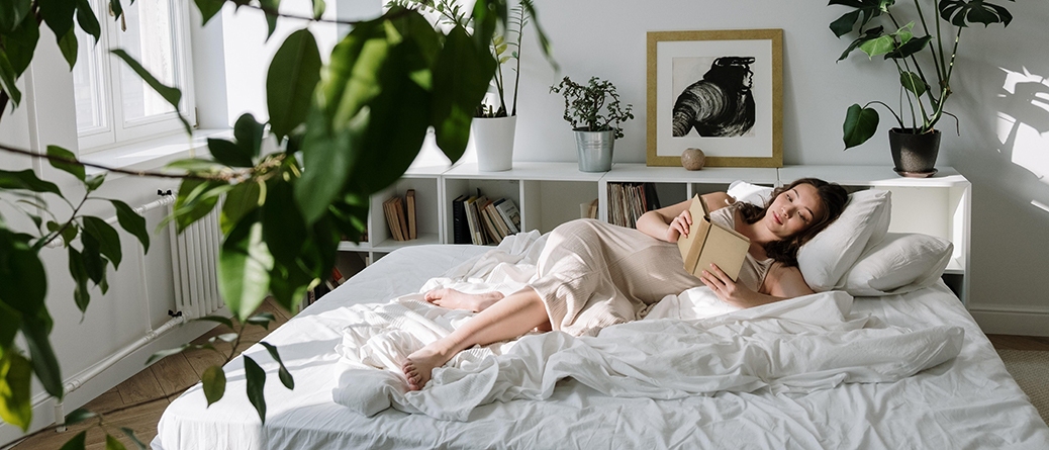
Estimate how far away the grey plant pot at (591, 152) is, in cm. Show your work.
Edges: (587, 127), (587, 172)
Actual size ~ 19.2 cm
Apparent size = 172 - 127 = 45 px
Focal length ~ 830 px
Distance from the camera = focal length * actual size / apparent size = 830 * 19.2 / 45 = 354.1 cm
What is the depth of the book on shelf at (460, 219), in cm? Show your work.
Edges: (460, 194), (463, 243)
Actual size ~ 21.7 cm
Apparent size = sqrt((463 - 460)**2 + (243 - 194)**2) = 49 px
Distance from the camera = focal length * actual size / apparent size = 830 * 21.7 / 49 = 367.6 cm
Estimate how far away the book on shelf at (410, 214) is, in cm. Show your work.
Edges: (409, 189), (411, 239)
Actual size ~ 23.2 cm
Apparent size = sqrt((411 - 409)**2 + (239 - 189)**2) = 50 px
Distance from the camera = focal length * actual size / apparent size = 830 * 23.2 / 50 = 385.1 cm
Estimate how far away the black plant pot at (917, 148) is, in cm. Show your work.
Edges: (889, 142), (940, 142)
Actual size ~ 19.7 cm
Apparent size = 940 - 889 = 51 px
Distance from the camera = focal length * actual size / apparent size = 830 * 19.7 / 51 = 320.6 cm
